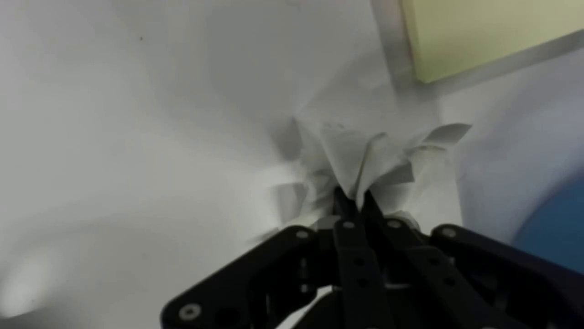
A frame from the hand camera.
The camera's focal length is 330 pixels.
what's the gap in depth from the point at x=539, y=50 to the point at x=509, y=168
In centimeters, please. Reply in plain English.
2.5cm farther.

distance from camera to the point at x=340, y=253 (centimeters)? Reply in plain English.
Somewhere near 10.2cm.

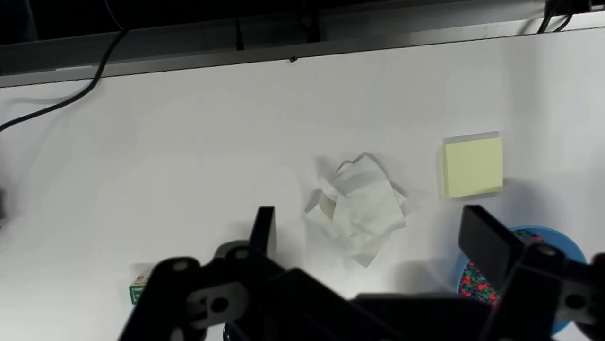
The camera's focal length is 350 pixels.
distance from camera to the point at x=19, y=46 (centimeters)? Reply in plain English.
Somewhere near 81.9cm.

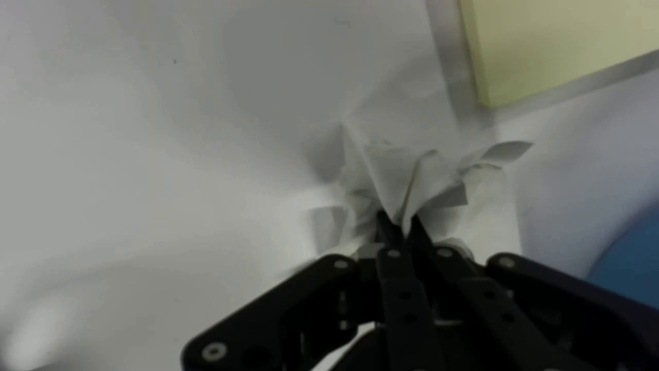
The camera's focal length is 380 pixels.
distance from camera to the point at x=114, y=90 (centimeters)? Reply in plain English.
Somewhere near 14.7cm.

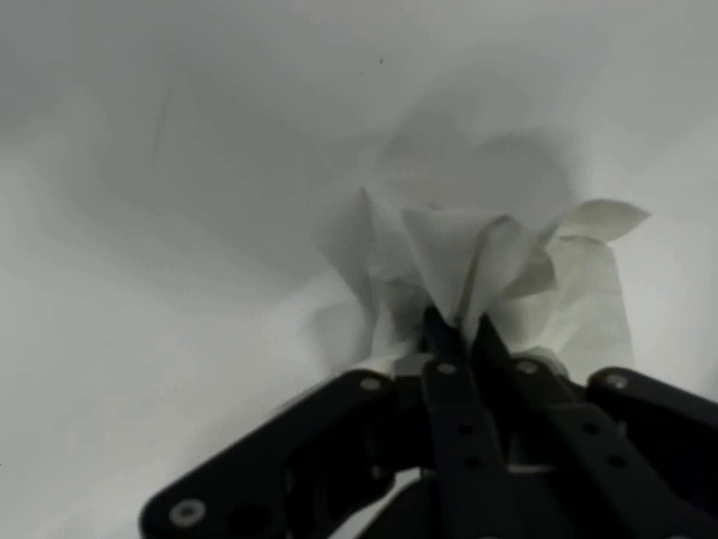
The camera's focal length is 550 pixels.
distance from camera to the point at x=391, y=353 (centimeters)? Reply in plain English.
Somewhere near 17.0cm.

